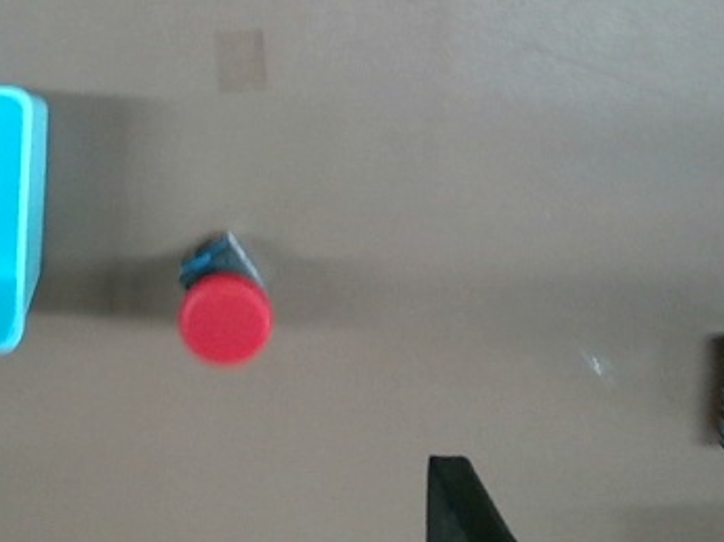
How far away is the red cap from the hand's fingertips? Answer in m. Tell me briefly.
0.159 m in a straight line.
